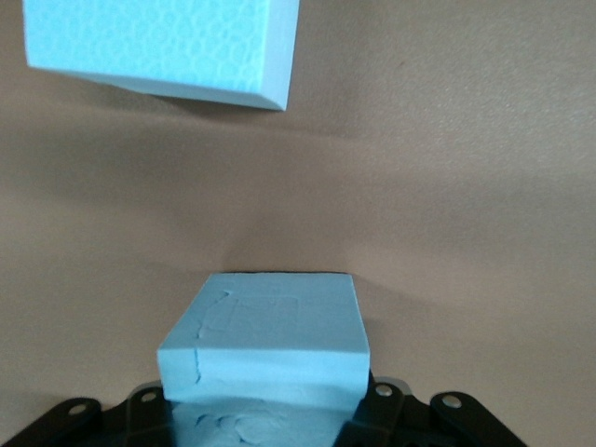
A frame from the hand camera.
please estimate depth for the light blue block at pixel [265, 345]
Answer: around 10.0cm
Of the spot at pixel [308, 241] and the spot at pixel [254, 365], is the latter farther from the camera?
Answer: no
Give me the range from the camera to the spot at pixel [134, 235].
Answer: around 16.2cm
